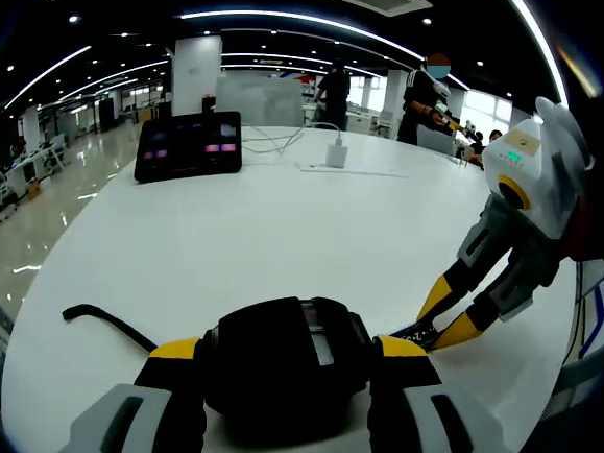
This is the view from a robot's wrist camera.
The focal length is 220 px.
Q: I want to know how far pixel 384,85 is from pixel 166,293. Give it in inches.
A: 279.5
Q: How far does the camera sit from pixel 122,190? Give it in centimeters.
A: 33.7
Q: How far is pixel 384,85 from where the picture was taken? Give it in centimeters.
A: 522.6
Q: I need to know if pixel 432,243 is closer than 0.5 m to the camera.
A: Yes.
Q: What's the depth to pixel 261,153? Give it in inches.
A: 22.0
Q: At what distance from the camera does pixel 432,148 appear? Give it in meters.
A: 1.260
